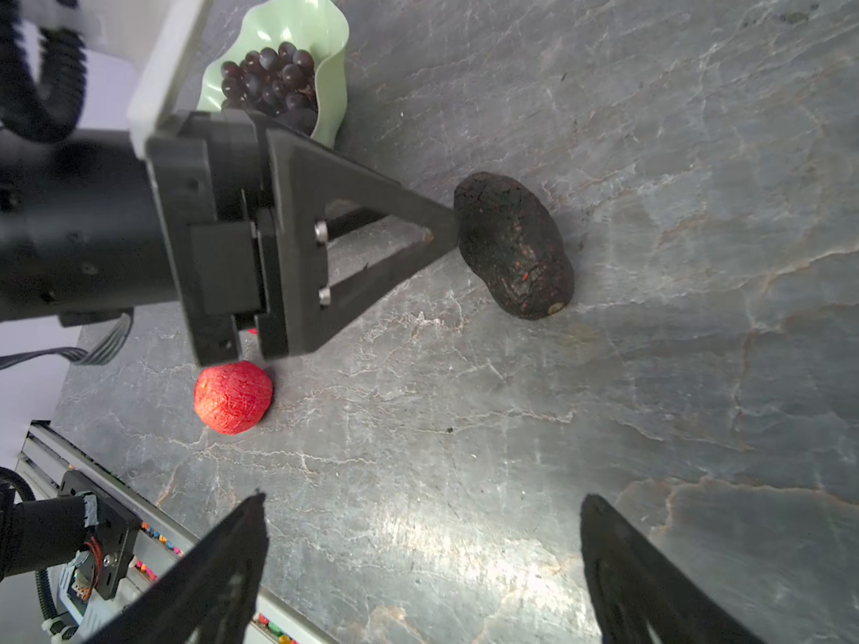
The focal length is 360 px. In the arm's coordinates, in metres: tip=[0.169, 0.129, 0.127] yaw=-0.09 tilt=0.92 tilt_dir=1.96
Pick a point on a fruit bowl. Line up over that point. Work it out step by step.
Fruit bowl: at (311, 23)
Spot straight below the gripper: (533, 475)
Offset right in the image ≈ -0.161 m
Offset up in the image ≈ 0.367 m
Image right, in the arm's axes = (cos(yaw), sin(yaw)) = (cos(-0.09), sin(-0.09)) = (0.996, -0.090)
Image up, in the arm's axes = (-sin(yaw), cos(yaw)) = (0.090, 0.996)
Move = offset right × image right + offset up × image up = -0.161 × (0.996, -0.090) + 0.367 × (0.090, 0.996) = (-0.127, 0.380) m
New position = tip + move = (0.169, 0.129) + (-0.127, 0.380) = (0.042, 0.509) m
Distance to move = √((-0.127)² + 0.380²) = 0.401 m
Lined up before the move (within 0.02 m)? 0.401 ≥ 0.02, so no
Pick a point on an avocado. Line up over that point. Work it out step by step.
Avocado: at (511, 242)
Spot straight below the gripper: (533, 475)
Offset right in the image ≈ 0.011 m (measured parallel to the ground, though from here the point appears left of the landing spot)
Offset up in the image ≈ 0.103 m
Image right, in the arm's axes = (cos(yaw), sin(yaw)) = (cos(-0.09), sin(-0.09)) = (0.996, -0.090)
Image up, in the arm's axes = (-sin(yaw), cos(yaw)) = (0.090, 0.996)
Move = offset right × image right + offset up × image up = 0.011 × (0.996, -0.090) + 0.103 × (0.090, 0.996) = (0.020, 0.102) m
New position = tip + move = (0.169, 0.129) + (0.020, 0.102) = (0.189, 0.231) m
Distance to move = √(0.020² + 0.102²) = 0.104 m
Lined up before the move (within 0.02 m)? 0.104 ≥ 0.02, so no
